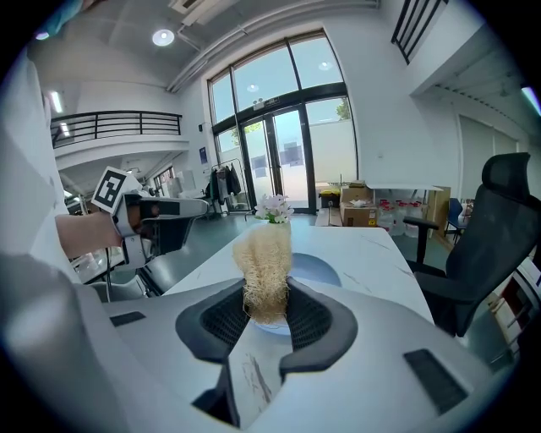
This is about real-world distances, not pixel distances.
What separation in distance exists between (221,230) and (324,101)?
354.7cm

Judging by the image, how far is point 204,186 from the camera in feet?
12.134

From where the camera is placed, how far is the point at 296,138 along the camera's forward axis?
96.43 inches

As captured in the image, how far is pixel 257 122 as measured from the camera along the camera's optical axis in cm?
264.6

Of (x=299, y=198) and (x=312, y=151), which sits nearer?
(x=312, y=151)

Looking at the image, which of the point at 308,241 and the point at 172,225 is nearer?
the point at 172,225

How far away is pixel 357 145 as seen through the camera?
1.866 m

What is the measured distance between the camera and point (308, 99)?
6.680ft

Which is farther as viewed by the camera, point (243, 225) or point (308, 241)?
point (243, 225)

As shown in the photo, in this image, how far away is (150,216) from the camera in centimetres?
15.3

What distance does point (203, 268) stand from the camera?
428mm

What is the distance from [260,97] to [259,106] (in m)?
0.302

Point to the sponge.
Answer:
[264,265]

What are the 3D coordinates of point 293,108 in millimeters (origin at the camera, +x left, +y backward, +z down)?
(-543, -2236, -2236)

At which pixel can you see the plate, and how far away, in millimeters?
(319, 271), 322 millimeters

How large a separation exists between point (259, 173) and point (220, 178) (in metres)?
0.992

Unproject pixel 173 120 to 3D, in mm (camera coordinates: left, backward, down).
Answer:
(3103, -3054, -3069)

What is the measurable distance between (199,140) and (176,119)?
141.7cm

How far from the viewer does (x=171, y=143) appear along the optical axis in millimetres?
3053
